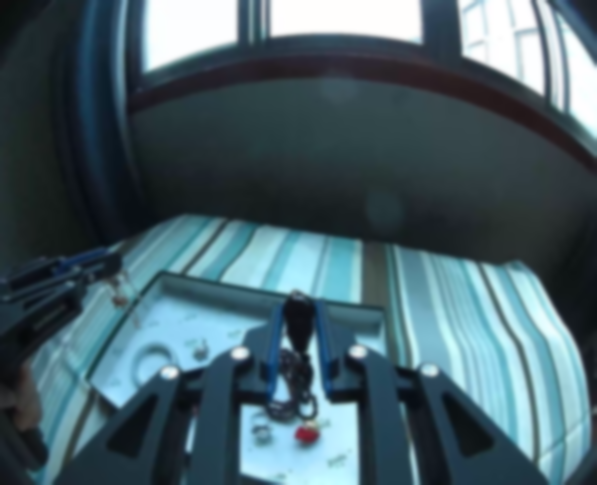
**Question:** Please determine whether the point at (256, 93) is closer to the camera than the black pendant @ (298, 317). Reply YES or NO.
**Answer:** NO

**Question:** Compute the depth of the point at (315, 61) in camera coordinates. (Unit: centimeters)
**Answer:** 45.6 cm

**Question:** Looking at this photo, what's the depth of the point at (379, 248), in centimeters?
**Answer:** 43.8 cm

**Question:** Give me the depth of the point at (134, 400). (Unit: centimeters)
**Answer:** 4.4 cm

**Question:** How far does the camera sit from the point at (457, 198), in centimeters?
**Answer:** 56.1 cm

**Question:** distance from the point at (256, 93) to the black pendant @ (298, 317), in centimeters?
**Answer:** 62.6 cm

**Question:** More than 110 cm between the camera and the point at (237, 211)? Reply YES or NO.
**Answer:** NO

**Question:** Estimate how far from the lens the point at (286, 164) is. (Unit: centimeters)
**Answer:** 64.4 cm

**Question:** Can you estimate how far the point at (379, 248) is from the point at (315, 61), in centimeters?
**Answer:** 48.4 cm

